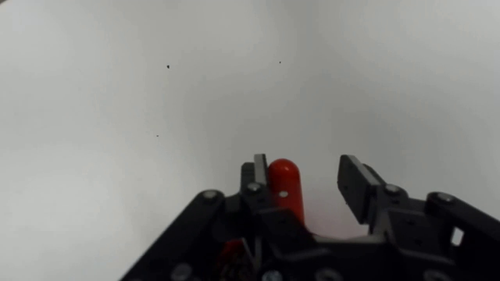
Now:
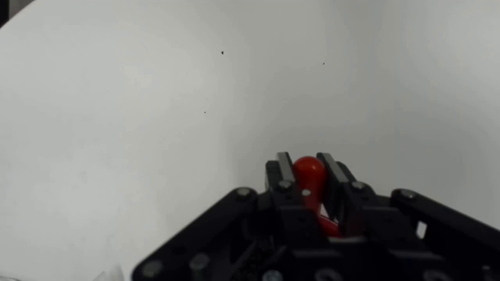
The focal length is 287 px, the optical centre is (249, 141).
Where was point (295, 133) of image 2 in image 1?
[261, 143]
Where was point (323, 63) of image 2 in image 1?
[279, 62]
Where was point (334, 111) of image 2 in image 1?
[299, 112]
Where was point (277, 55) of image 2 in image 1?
[228, 60]
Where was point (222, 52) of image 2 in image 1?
[167, 66]
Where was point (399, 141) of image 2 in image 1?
[376, 134]
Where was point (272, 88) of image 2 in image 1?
[227, 97]
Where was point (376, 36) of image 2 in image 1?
[331, 25]
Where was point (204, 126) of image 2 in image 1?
[158, 151]
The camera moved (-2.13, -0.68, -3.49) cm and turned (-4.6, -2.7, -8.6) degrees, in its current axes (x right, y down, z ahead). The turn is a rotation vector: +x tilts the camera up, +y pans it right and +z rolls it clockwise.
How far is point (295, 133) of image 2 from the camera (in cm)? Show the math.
In image 1: (261, 143)
Lens distortion: small
Corrected for the turn = (261, 143) rotated by (4.6, 2.7, 8.6) degrees = (276, 123)
Parallax in x = 276 − 295 = -19 px
Pixels from centre = 276 − 249 = 27 px
Depth = (focal length × move right − pixels from centre × move ahead) ÷ parallax = (287 × (-2.13) − 27 × (-3.49)) ÷ (-19) = (-611.31 − (-94.23)) ÷ (-19) = -517.08 ÷ (-19) = 27.2 cm
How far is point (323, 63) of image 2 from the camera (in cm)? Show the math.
In image 1: (279, 62)
Lens distortion: small
Corrected for the turn = (279, 62) rotated by (4.6, 2.7, 8.6) degrees = (307, 43)
Parallax in y = 43 − 63 = -20 px
Pixels from centre = 43 − 141 = -98 px
Depth = (focal length × move down − pixels from centre × move ahead) ÷ parallax = (287 × (-0.68) − (-98) × (-3.49)) ÷ (-20) = (-195.16 − 342.02) ÷ (-20) = -537.18 ÷ (-20) = 26.9 cm
